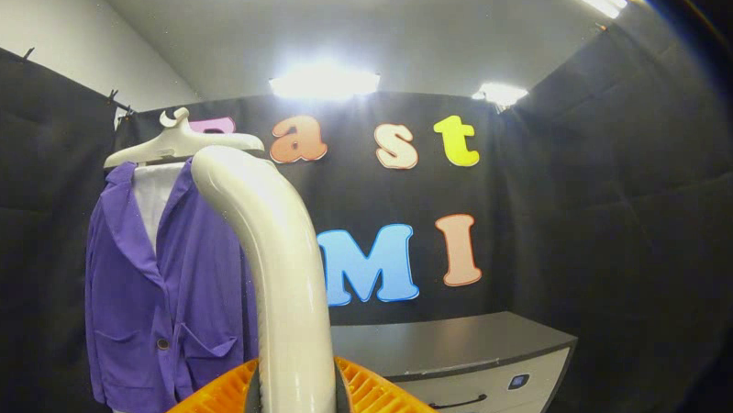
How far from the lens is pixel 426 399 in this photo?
37.4cm

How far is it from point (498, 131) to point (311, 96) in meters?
0.869

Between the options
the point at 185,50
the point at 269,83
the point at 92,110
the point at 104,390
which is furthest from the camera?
the point at 269,83

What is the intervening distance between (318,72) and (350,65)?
33.1 cm

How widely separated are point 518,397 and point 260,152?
73.2 centimetres

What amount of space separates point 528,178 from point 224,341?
1.212 m

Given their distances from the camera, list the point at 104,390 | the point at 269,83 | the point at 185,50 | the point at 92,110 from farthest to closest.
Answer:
the point at 269,83
the point at 185,50
the point at 92,110
the point at 104,390

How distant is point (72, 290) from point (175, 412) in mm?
1129

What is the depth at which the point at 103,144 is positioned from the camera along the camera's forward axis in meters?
0.910

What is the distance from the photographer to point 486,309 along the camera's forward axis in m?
1.048

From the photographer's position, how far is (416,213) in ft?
3.682

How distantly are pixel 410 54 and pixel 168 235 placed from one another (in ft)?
9.417

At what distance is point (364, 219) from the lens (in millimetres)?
1087

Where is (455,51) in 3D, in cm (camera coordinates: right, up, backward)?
(96.9, 172.1, -249.9)

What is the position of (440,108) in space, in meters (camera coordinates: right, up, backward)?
(0.359, 0.508, -1.289)

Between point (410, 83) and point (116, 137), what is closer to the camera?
point (116, 137)

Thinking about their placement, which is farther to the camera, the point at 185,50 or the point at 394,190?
the point at 185,50

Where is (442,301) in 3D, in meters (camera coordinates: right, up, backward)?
(0.294, -0.386, -1.033)

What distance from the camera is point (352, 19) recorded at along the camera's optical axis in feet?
6.700

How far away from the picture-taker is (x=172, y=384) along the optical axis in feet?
1.025

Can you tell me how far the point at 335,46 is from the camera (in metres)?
2.375

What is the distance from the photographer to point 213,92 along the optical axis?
107.23 inches

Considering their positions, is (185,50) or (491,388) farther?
(185,50)
